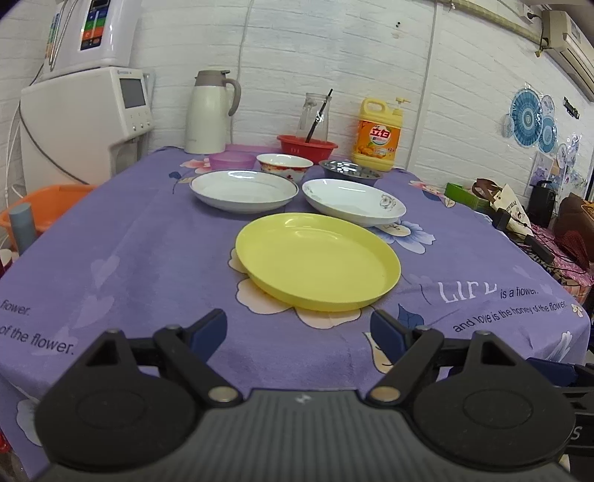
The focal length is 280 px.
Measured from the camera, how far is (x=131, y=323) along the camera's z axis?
18.6cm

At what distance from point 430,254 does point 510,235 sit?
2.243 ft

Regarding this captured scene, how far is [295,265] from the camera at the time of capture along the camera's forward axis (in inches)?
11.82

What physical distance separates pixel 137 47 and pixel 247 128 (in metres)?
0.527

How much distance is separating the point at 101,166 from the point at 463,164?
1356 mm

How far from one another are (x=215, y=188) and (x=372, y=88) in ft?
2.381

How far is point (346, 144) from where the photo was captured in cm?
94.0

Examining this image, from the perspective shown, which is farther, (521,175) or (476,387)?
(521,175)

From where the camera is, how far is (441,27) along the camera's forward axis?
2.390 ft

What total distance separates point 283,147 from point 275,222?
50.2 cm

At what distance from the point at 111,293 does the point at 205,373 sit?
209 mm

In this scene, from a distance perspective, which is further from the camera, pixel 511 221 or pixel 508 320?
pixel 511 221

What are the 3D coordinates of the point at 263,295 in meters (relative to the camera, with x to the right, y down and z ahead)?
(-0.040, 0.045, 0.252)

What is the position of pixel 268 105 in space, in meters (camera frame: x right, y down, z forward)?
(-0.125, -0.471, 0.833)

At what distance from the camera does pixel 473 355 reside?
0.072 m

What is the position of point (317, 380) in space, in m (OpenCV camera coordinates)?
(0.007, 0.091, 0.173)

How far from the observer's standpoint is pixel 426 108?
0.901 meters

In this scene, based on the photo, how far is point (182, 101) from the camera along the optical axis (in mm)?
766

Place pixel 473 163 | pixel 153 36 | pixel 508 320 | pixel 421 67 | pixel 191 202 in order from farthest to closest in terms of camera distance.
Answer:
1. pixel 473 163
2. pixel 421 67
3. pixel 153 36
4. pixel 191 202
5. pixel 508 320

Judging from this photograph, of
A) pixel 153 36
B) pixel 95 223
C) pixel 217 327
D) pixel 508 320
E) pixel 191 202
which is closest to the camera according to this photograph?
pixel 217 327

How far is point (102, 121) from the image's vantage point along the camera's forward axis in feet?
1.766

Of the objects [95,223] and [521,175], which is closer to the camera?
[95,223]

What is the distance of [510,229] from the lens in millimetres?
815
